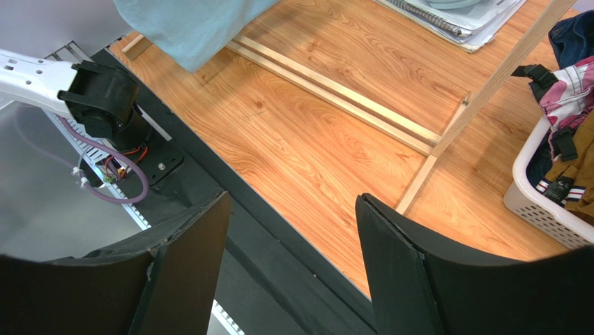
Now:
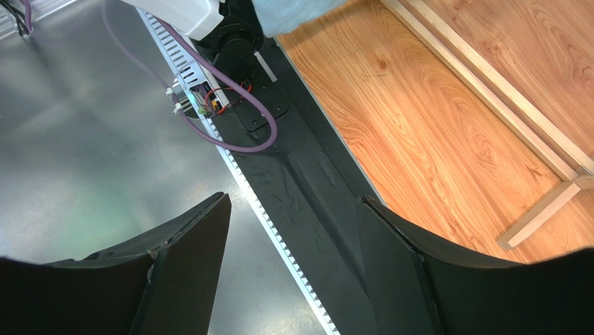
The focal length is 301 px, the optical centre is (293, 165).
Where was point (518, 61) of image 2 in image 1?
[366, 76]
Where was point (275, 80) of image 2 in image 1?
[169, 139]
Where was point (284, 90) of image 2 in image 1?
[179, 144]
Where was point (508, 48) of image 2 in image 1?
[356, 69]
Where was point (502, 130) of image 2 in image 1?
[367, 130]
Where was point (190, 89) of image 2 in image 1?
[96, 164]
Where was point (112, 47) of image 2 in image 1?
[22, 146]
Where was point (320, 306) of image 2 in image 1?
[238, 329]
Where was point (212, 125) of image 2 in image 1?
[118, 189]
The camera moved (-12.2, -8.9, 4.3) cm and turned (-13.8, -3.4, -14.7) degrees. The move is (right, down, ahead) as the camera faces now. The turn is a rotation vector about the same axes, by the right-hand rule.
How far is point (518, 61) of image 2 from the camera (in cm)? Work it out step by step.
Match in image 1: (366, 76)
Lens distortion: small
Corrected for the turn = (366, 76) rotated by (13.8, 3.4, 14.7) degrees = (426, 15)
Parallax in x = 426 - 518 = -92 px
Pixels from centre = 426 - 293 = 133 px
Depth = (focal length * move right - pixels from centre * move ahead) / parallax = (301 * (-12.2) - 133 * 4.3) / (-92) = (-3672.2 - 571.9) / (-92) = -4244.1 / (-92) = 46.1 cm
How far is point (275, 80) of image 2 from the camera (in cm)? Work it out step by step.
Match in image 1: (169, 139)
Lens distortion: small
Corrected for the turn = (169, 139) rotated by (13.8, 3.4, 14.7) degrees = (203, 35)
Parallax in x = 203 - 275 = -72 px
Pixels from centre = 203 - 293 = -90 px
Depth = (focal length * move right - pixels from centre * move ahead) / parallax = (301 * (-12.2) - (-90) * 4.3) / (-72) = (-3672.2 - (-387)) / (-72) = -3285.2 / (-72) = 45.6 cm
